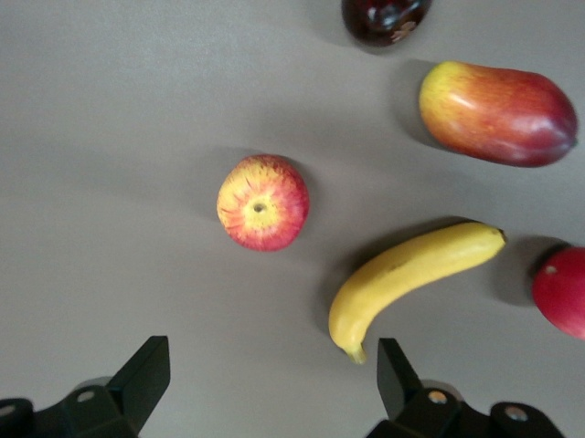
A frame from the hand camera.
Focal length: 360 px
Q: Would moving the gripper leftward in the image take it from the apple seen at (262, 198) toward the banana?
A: no
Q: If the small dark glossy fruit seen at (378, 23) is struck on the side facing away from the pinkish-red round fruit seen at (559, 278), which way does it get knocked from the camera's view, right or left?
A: right
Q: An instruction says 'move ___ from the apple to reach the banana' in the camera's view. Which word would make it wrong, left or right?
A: left
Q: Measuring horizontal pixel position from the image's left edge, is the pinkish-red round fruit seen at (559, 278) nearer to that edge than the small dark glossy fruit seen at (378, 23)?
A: no
